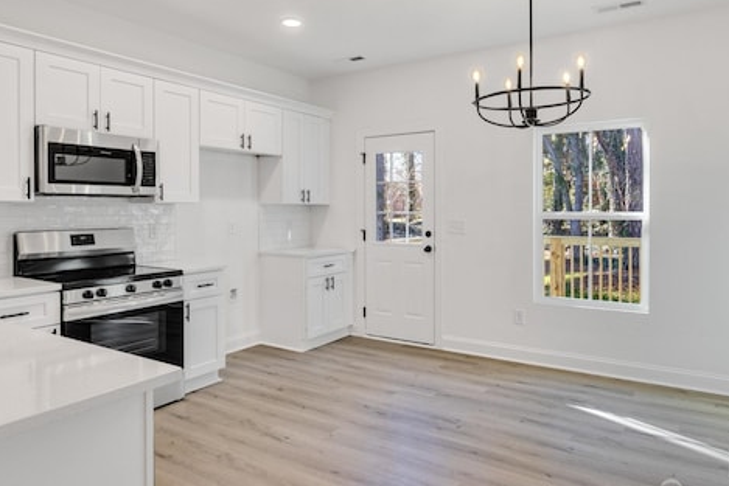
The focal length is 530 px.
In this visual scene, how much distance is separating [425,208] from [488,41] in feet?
5.33

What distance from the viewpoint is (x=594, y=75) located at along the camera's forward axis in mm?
4080

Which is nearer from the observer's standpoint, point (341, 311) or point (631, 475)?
point (631, 475)

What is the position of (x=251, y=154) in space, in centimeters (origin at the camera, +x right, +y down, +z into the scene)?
(-107, -85, 507)

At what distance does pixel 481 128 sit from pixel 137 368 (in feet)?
12.6

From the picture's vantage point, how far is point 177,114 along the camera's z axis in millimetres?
4047

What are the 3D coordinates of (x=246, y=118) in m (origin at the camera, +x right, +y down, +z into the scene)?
(-1.02, -1.09, 4.63)

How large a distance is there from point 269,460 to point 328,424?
0.53 meters

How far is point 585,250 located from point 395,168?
1.95 m

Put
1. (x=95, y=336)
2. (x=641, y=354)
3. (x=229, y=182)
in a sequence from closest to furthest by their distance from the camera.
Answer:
(x=95, y=336) → (x=641, y=354) → (x=229, y=182)

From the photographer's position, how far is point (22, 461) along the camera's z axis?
127 centimetres

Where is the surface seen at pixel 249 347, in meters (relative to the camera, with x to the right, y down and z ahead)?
(-1.08, 0.97, 5.17)

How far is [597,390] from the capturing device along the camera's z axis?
3876 millimetres

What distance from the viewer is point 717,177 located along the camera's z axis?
144 inches

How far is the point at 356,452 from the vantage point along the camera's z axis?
302 cm

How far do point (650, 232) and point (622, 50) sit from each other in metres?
1.43

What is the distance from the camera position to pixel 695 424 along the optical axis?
325 cm

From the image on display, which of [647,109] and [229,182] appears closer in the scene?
[647,109]

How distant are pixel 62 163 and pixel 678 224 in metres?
4.21

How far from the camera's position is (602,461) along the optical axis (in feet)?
9.30

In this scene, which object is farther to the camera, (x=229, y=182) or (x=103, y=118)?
(x=229, y=182)

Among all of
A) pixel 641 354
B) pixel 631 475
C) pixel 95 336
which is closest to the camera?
pixel 631 475

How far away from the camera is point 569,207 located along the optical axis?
437 centimetres
